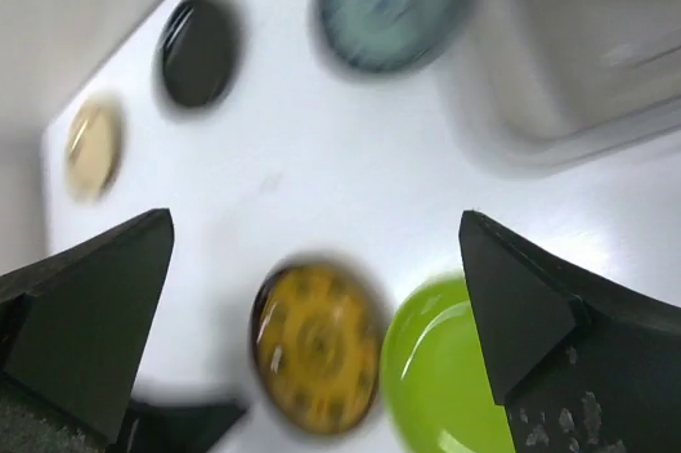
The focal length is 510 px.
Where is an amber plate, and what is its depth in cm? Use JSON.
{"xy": [314, 318], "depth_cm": 44.8}
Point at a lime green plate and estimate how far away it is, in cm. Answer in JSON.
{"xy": [448, 421], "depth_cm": 35.3}
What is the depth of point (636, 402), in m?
0.06
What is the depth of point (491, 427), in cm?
33.4
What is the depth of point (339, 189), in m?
0.45
